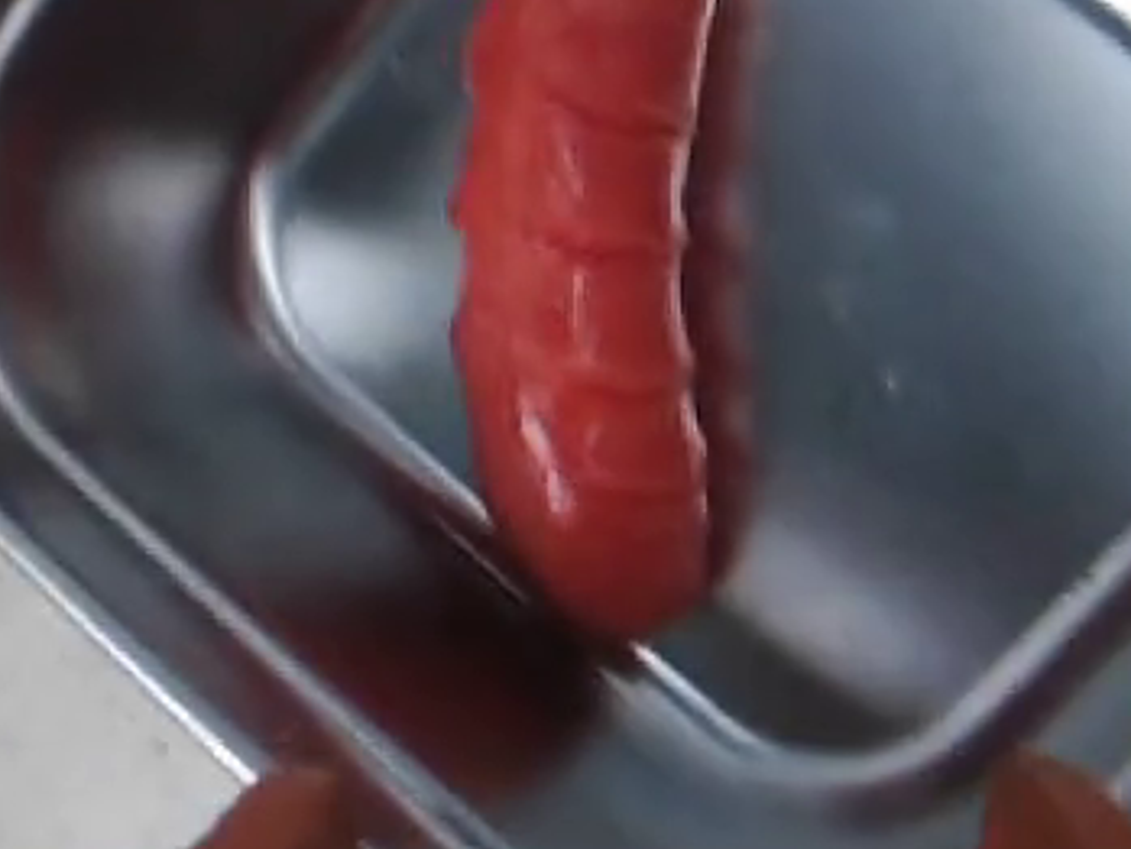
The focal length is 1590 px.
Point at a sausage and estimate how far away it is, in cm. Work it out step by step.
Pixel: (584, 56)
Opposite edges: (464, 240), (684, 243)
Span in the image = sqrt((684 - 464)**2 + (243 - 240)**2) = 220 px
Physical span ~ 2.5 cm
Distance = focal length * physical span / span in the image = 1590 * 2.5 / 220 = 18.1 cm
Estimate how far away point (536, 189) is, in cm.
17.4
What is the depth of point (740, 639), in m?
0.200
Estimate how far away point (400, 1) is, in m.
0.203
